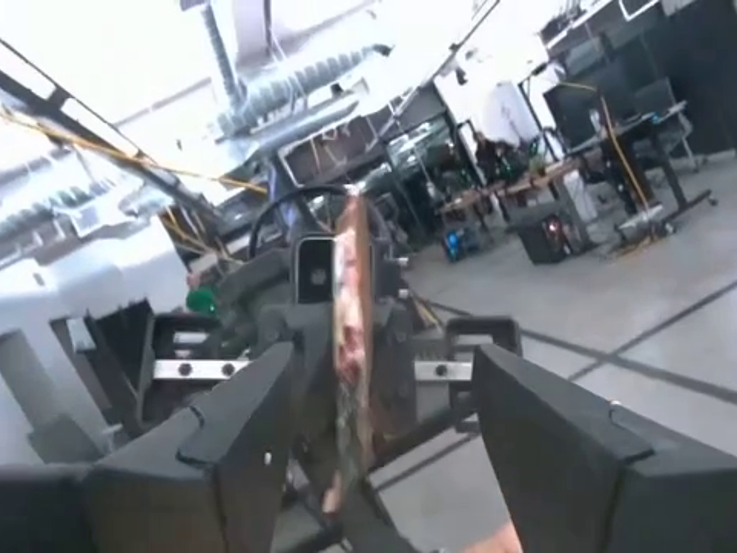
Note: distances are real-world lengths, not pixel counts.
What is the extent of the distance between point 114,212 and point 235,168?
4.145 ft

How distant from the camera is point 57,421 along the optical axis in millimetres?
4139

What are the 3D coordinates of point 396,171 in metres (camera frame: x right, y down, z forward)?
(0.314, -1.189, 5.668)

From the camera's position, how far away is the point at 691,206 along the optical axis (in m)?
4.52

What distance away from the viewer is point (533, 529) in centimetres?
8.3

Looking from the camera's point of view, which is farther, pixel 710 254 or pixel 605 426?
pixel 710 254

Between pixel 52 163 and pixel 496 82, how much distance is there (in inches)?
172.05

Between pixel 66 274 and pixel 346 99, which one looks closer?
pixel 66 274

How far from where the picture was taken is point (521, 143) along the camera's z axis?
17.549ft

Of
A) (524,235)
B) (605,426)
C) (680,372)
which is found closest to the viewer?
(605,426)

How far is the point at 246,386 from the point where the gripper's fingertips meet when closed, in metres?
0.04

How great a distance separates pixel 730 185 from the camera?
183.13 inches

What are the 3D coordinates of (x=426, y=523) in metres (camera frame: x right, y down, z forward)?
(0.259, 1.115, 2.254)

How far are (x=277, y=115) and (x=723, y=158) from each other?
15.347 ft

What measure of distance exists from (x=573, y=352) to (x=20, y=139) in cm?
415.6

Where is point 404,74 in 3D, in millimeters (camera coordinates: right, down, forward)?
(381, -2162, 5360)

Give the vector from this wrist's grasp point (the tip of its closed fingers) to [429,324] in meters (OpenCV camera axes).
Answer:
(0.027, 0.006, 0.154)

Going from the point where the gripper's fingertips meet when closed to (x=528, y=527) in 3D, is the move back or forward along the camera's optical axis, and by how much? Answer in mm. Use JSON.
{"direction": "back", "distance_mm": 25}

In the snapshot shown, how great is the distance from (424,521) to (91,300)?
3.79 metres

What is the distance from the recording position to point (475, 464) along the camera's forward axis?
252.0 centimetres

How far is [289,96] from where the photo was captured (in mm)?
4846

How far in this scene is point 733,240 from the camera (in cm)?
355.2

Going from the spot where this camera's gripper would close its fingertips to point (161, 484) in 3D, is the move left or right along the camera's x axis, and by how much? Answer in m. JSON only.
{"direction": "left", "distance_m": 0.023}

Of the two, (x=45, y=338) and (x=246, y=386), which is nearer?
(x=246, y=386)

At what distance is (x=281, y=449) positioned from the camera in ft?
0.29

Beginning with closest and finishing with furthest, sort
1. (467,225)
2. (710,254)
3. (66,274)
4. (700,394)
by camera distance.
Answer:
(700,394) < (710,254) < (66,274) < (467,225)

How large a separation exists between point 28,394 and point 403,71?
4.82 m
